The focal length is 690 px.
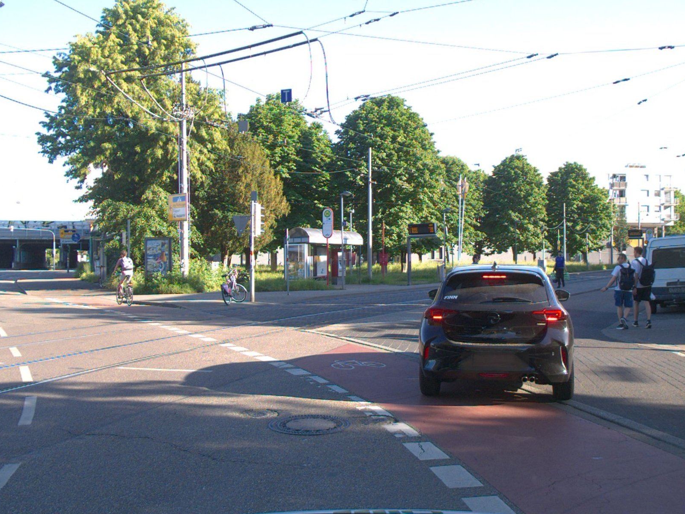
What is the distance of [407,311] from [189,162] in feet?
68.4

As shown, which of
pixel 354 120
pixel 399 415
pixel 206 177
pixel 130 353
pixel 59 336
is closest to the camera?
pixel 399 415

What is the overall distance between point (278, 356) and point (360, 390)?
3101 millimetres

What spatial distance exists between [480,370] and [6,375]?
256 inches

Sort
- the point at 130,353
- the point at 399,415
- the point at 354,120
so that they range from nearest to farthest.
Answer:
the point at 399,415 < the point at 130,353 < the point at 354,120

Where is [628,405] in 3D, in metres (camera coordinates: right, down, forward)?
(3.03, 1.51, 7.30)

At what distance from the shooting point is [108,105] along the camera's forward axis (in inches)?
1387

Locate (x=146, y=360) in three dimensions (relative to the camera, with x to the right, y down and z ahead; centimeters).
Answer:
(-305, 154, 1081)

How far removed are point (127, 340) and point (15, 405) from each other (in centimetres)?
599

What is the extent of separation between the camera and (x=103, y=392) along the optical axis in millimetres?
8190

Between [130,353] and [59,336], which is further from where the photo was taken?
[59,336]

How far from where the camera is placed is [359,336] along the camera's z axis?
13.6m

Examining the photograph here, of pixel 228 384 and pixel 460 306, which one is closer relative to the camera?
pixel 460 306

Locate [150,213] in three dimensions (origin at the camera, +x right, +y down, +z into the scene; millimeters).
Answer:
(-10343, -2254, 37471)

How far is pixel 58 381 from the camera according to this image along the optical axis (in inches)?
351

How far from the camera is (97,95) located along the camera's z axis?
3708 cm

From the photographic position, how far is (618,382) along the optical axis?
28.6ft

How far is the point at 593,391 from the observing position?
811 cm

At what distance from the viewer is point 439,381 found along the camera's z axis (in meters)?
7.32

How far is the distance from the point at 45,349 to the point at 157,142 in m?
25.8

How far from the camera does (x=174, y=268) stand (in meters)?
34.2

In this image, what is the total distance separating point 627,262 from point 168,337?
10.7 meters

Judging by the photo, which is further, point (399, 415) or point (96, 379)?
point (96, 379)
